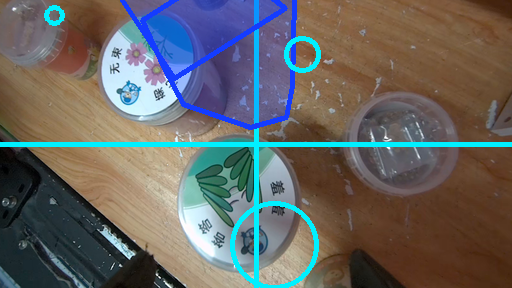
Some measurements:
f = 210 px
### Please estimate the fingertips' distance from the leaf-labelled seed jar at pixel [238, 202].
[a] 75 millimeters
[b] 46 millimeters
[b]

